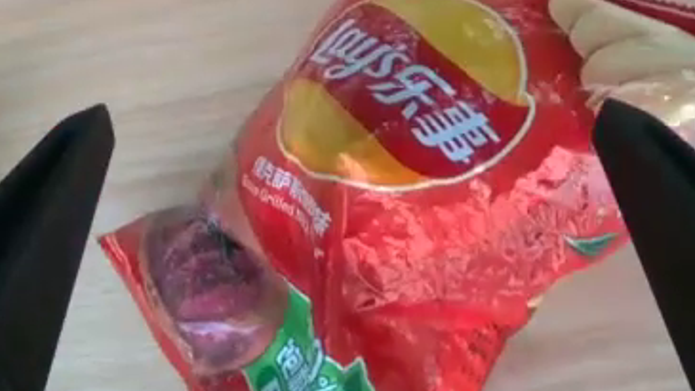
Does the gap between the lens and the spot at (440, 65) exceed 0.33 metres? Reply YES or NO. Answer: NO
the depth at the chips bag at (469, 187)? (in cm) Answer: approximately 16.7 centimetres
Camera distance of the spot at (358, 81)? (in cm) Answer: approximately 18.2 centimetres
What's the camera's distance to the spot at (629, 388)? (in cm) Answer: approximately 22.0 centimetres
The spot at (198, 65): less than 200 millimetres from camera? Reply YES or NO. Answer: NO
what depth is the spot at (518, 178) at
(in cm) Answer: approximately 16.8 centimetres
